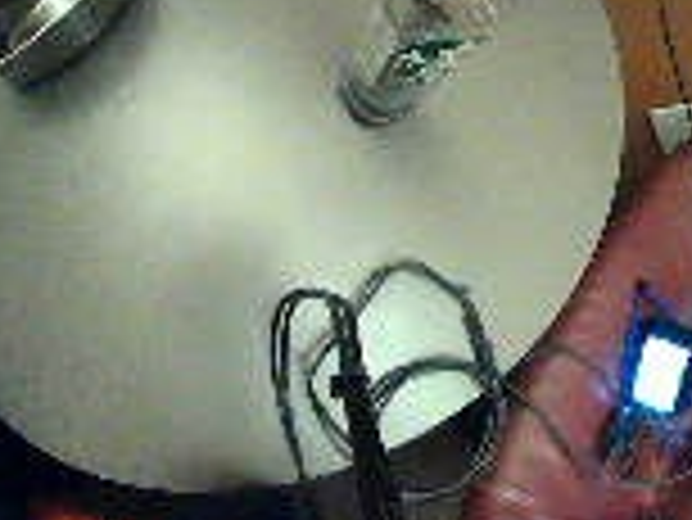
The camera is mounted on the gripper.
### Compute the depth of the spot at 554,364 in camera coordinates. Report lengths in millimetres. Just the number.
315

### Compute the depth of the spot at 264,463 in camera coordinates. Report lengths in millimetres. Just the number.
249

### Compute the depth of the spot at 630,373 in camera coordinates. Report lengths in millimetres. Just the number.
288

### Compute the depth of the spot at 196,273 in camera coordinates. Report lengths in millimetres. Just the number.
268

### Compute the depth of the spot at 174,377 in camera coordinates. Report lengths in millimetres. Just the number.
254

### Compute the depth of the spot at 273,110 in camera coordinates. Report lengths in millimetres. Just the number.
294

